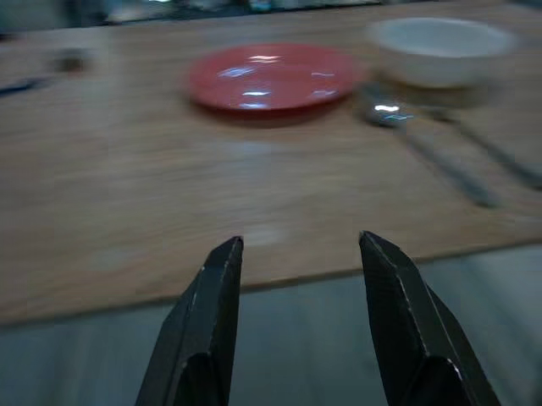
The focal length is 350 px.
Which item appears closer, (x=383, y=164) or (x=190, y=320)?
(x=190, y=320)

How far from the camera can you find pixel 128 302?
20.1cm

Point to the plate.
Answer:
[266,77]

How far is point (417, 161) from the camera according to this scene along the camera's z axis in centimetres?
29.2

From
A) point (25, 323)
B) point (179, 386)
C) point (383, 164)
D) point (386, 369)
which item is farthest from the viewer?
point (383, 164)

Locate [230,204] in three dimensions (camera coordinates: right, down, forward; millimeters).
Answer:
(-33, 1, 258)

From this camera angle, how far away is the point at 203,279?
8.2 centimetres

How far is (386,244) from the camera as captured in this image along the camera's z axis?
9.4 centimetres

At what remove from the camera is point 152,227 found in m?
0.244

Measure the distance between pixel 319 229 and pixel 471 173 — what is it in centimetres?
13.8

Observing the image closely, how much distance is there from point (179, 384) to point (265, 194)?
208 mm

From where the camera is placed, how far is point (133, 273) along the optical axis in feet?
0.703

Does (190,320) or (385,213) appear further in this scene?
(385,213)

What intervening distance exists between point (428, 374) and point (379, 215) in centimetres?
18.6

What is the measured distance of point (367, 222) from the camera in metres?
0.241

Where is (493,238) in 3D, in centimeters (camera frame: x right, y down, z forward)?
(14.2, 2.3, 22.9)

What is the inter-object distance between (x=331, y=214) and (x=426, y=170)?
0.312ft

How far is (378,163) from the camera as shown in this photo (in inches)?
11.46
